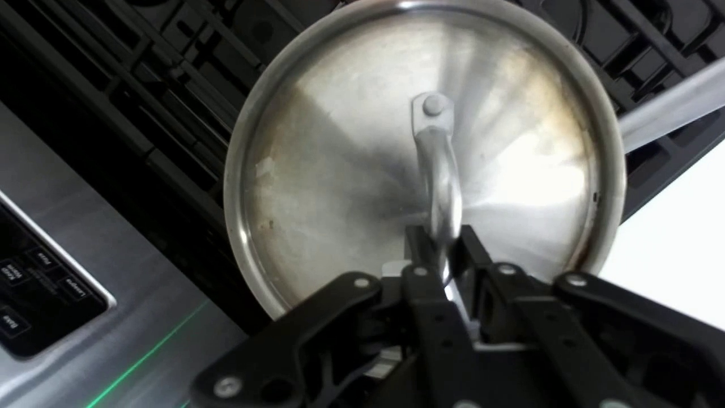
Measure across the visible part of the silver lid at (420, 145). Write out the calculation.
Real size ≈ 18.6 cm
Edges: (226, 171), (615, 119)
Size in pixels = √((615 - 226)² + (171 - 119)²) = 392 px
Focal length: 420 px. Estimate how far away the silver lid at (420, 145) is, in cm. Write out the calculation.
Depth = focal length × real size / size in pixels = 420 × 18.6 / 392 = 19.9 cm
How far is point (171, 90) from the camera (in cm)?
42.2
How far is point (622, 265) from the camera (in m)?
0.40
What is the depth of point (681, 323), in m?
0.10
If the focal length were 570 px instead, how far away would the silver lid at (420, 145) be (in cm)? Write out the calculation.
Depth = focal length × real size / size in pixels = 570 × 18.6 / 392 = 27.0 cm
